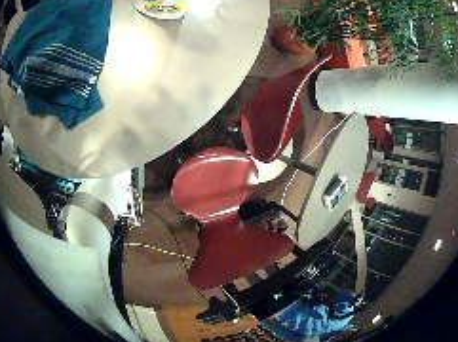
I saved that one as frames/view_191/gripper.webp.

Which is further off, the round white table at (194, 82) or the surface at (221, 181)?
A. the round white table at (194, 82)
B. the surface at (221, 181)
B
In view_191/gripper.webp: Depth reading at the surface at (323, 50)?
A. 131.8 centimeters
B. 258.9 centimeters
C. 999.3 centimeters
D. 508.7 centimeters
A
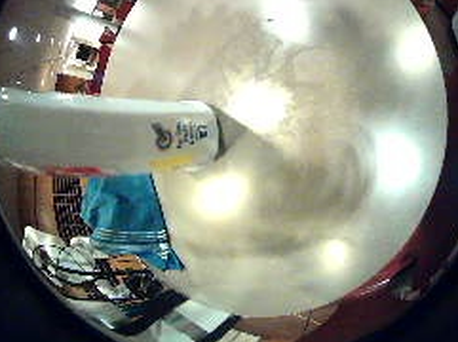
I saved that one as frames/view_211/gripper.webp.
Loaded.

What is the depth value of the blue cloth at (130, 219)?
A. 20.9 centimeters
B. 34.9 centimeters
A
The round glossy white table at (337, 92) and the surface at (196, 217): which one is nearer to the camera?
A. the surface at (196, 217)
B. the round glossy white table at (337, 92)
B
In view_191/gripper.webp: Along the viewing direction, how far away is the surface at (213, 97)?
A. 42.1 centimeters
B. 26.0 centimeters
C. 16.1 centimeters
B
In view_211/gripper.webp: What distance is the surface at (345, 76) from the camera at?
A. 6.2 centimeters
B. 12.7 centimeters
A
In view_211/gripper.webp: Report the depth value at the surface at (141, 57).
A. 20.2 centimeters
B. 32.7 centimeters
A
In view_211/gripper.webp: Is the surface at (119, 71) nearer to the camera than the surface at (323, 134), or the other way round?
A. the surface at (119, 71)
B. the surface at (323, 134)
B
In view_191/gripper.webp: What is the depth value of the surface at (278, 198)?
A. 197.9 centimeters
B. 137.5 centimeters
A
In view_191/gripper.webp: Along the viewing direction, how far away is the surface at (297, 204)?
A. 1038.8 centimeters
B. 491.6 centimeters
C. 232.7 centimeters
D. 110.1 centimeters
C
